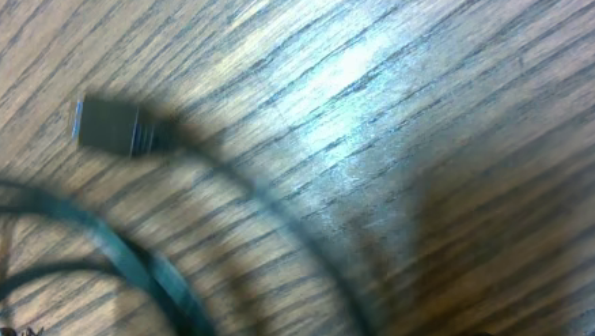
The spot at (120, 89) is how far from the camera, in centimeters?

12.1 centimeters.

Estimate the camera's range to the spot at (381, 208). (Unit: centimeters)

10.5 centimeters.

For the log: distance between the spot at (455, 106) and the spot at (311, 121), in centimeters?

3.2 centimeters.

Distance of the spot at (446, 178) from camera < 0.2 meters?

Yes.

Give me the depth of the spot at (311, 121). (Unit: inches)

4.3 inches.

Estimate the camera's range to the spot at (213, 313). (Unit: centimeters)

11.6 centimeters.

